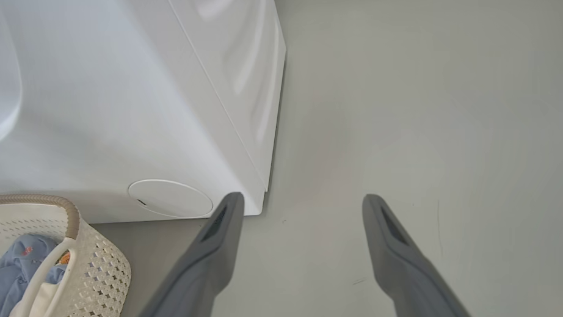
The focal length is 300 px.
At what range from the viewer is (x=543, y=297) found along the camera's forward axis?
29.9cm

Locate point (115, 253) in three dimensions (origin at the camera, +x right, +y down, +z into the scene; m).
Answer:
(-0.220, 0.126, 0.409)

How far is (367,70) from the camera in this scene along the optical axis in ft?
1.92

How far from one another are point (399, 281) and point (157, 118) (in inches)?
9.72

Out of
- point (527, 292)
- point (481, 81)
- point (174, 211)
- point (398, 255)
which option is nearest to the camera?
point (398, 255)

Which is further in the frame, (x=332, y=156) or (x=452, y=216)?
(x=332, y=156)

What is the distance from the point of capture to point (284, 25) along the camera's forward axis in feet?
2.52

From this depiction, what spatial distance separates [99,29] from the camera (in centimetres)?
20.0

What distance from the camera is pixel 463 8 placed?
0.63 metres

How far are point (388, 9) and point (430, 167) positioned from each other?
46.2 cm

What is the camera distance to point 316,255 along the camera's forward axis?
0.39m

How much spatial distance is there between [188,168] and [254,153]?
103 millimetres

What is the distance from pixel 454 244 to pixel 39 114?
1.498ft

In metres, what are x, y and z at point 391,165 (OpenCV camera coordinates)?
(0.161, 0.010, 0.443)

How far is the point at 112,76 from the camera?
9.19 inches

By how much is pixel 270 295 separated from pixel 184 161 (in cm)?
19.4

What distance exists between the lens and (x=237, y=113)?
0.36 metres

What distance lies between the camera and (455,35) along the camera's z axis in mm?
587

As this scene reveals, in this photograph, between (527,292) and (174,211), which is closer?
(527,292)

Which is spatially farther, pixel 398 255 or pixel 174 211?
pixel 174 211

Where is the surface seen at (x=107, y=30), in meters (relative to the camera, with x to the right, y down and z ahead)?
(-0.116, -0.085, 0.201)

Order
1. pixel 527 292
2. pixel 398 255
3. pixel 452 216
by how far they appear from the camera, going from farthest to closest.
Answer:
pixel 452 216 > pixel 527 292 > pixel 398 255

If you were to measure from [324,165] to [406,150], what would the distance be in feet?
0.41
